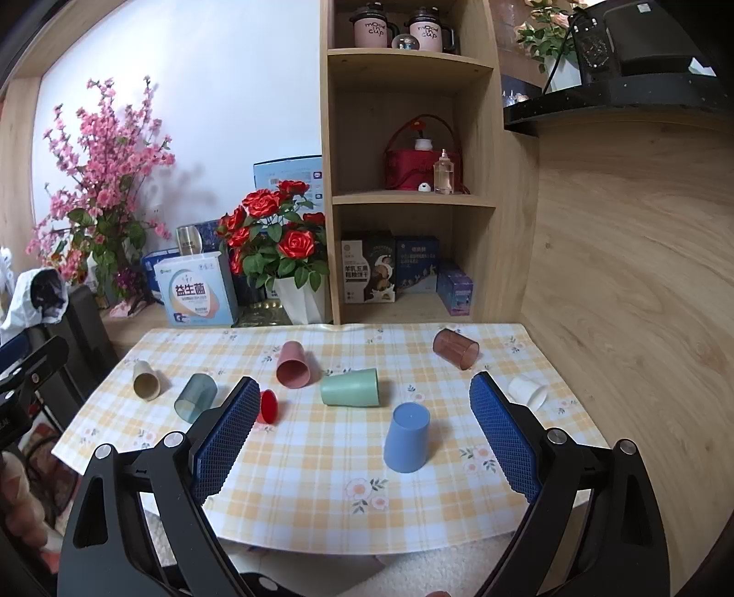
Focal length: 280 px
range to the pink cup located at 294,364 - 592 mm
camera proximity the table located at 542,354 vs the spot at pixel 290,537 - the spot at pixel 290,537
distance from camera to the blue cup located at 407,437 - 349 mm
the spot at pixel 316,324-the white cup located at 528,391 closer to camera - the white cup located at 528,391
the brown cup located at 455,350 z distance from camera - 593 mm
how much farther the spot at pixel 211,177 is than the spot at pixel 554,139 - 432 mm
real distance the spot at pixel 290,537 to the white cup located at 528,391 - 465 mm
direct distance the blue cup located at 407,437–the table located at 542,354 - 490 mm
